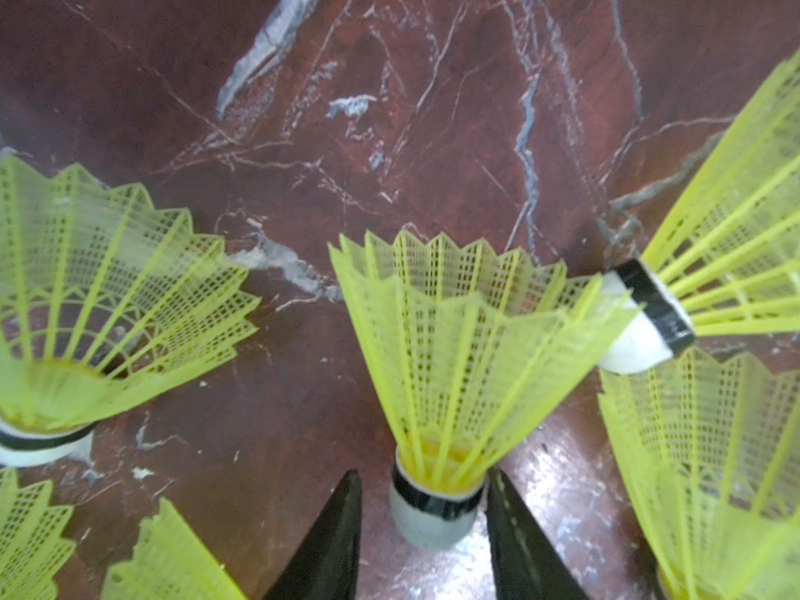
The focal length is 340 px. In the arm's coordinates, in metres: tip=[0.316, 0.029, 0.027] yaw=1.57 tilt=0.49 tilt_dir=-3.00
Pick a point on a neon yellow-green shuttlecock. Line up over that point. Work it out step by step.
Neon yellow-green shuttlecock: at (778, 248)
Where the gripper would land: (424, 488)
Error right in the image: about 0.074 m
Error up in the image: about 0.060 m
Image right, in the arm's axes = (cos(yaw), sin(yaw)) = (cos(1.57), sin(1.57)) = (0.001, 1.000)
Image up, in the arm's axes = (-sin(yaw), cos(yaw)) = (-1.000, 0.001)
Move = error right * image right + error up * image up = 0.074 * (0.001, 1.000) + 0.060 * (-1.000, 0.001) = (-0.060, 0.074) m
Target = tip + move = (0.316, 0.029) + (-0.060, 0.074) = (0.256, 0.103) m
Distance to move = sqrt((-0.060)^2 + 0.074^2) = 0.095 m
Lined up before moving (within 0.02 m)? 0.095 >= 0.02, so no
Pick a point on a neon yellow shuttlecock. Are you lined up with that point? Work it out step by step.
Neon yellow shuttlecock: at (765, 465)
Where the gripper would land: (424, 488)
Error right in the image: about 0.098 m
Error up in the image: about 0.006 m
Image right, in the arm's axes = (cos(yaw), sin(yaw)) = (cos(1.57), sin(1.57)) = (0.001, 1.000)
Image up, in the arm's axes = (-sin(yaw), cos(yaw)) = (-1.000, 0.001)
Move = error right * image right + error up * image up = 0.098 * (0.001, 1.000) + 0.006 * (-1.000, 0.001) = (-0.006, 0.098) m
Target = tip + move = (0.316, 0.029) + (-0.006, 0.098) = (0.310, 0.127) m
Distance to move = sqrt((-0.006)^2 + 0.098^2) = 0.098 m
Lined up (within 0.02 m)? 0.098 >= 0.02, so no
